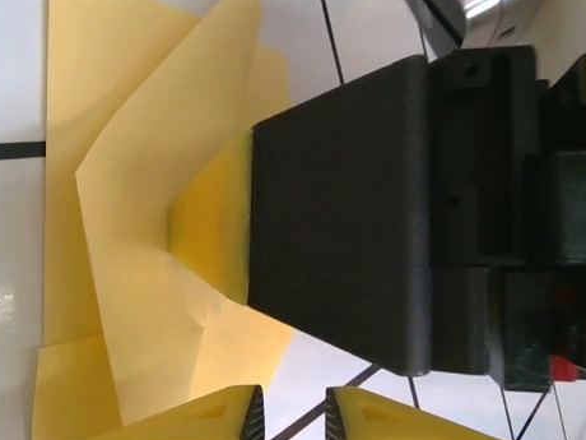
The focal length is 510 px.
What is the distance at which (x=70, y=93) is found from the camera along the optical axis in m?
0.13

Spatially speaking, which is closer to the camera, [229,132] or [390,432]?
[390,432]

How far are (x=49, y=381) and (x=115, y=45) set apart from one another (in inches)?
3.56

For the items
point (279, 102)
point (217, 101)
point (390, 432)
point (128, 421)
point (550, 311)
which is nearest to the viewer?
point (390, 432)

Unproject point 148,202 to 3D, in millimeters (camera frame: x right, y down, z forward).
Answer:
(-40, -5, 140)

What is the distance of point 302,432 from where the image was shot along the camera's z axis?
0.561ft

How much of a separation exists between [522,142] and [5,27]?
118mm

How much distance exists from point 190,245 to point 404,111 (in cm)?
6.0

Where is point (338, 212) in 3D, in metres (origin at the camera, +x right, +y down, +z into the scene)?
(0.008, -0.001, 0.091)

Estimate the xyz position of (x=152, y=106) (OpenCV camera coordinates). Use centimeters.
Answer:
(-4.1, -3.3, 14.5)

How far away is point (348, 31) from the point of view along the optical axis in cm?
23.8

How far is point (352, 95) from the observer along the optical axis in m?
0.09

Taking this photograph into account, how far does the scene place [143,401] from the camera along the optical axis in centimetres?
12.9

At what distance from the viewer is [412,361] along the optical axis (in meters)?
0.08

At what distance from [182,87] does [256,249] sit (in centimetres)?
7.6

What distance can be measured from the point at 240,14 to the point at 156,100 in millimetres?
50

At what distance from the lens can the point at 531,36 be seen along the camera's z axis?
140 millimetres

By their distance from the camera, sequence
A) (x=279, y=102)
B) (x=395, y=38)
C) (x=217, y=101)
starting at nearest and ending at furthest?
(x=217, y=101) → (x=279, y=102) → (x=395, y=38)

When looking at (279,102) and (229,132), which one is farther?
(279,102)

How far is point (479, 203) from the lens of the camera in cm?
9.0

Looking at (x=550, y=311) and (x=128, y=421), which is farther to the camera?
(x=128, y=421)

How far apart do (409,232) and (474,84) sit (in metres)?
0.03

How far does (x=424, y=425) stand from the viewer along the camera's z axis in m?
0.07
